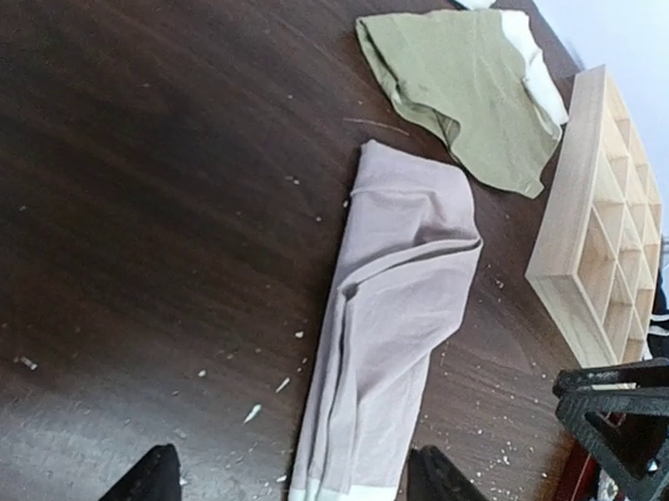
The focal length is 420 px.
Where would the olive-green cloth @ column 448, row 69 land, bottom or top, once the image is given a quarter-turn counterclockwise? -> top
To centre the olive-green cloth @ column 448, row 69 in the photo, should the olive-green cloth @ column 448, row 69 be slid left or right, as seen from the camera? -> left
